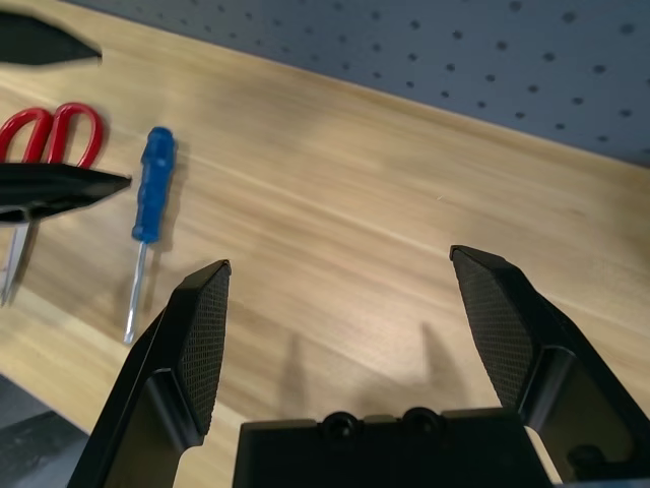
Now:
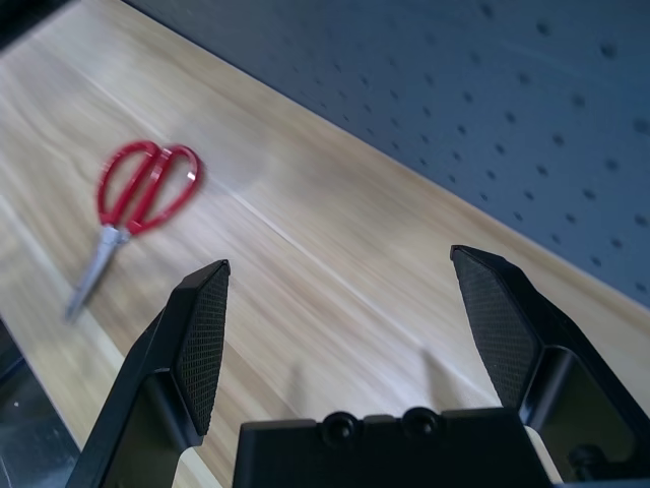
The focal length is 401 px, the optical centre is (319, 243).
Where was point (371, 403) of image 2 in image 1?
[319, 283]
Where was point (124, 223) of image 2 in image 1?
hidden
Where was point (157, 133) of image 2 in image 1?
[44, 99]
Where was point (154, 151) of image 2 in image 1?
[45, 117]
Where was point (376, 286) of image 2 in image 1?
[299, 183]
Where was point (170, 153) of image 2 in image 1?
[60, 113]
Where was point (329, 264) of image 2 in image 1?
[252, 176]
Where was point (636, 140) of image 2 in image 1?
out of view
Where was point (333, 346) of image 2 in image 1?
[273, 246]
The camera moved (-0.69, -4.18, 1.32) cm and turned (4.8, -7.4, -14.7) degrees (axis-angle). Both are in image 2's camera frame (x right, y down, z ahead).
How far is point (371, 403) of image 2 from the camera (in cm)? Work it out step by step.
Match in image 1: (319, 283)
Lens distortion: small
Without the rotation = (319, 283) rotated by (-4.8, 7.4, 14.7) degrees = (356, 323)
Parallax in y = 323 - 403 = -80 px
Pixels from centre = 323 - 243 = 80 px
Depth = (focal length * move down - pixels from centre * move ahead) / parallax = (401 * (-4.18) - 80 * 1.32) / (-80) = (-1676.18 - 105.6) / (-80) = -1781.78 / (-80) = 22.3 cm
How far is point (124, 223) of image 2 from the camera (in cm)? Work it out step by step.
Match in image 1: hidden, so can't triangulate
Depth by eye ≈ 30.7 cm
